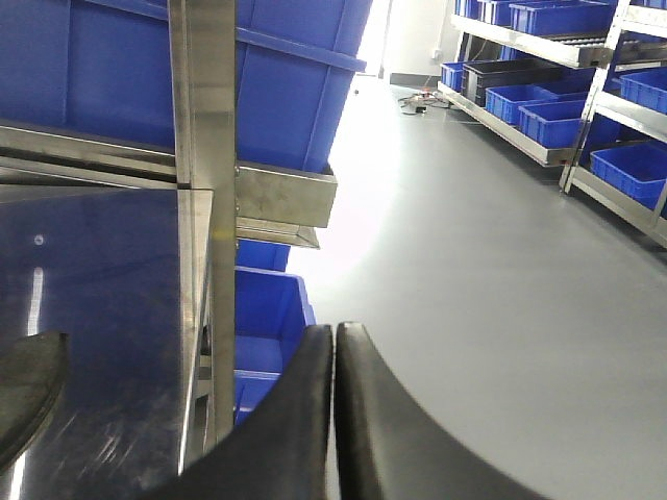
| lens-to-surface at 583,291 distance | 227.2 centimeters |
| the surface at 383,480 depth from viewpoint | 6.3 centimeters |
| est. distance the surface at 255,179 to the surface at 40,152 | 24.3 centimeters |
| the surface at 269,396 camera depth | 8.7 centimeters |
| the surface at 400,243 observed depth | 250.4 centimeters |
